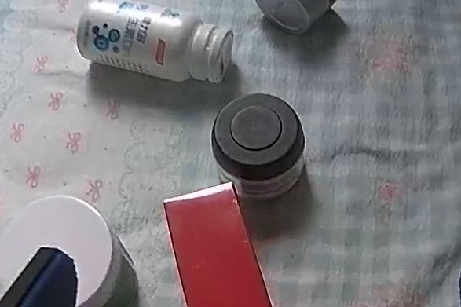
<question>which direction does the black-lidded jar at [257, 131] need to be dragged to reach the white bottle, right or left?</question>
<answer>left</answer>
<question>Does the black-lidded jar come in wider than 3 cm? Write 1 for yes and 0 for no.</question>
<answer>1</answer>
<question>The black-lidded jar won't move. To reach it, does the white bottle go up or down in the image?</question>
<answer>down</answer>
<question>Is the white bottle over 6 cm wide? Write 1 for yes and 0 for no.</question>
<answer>0</answer>
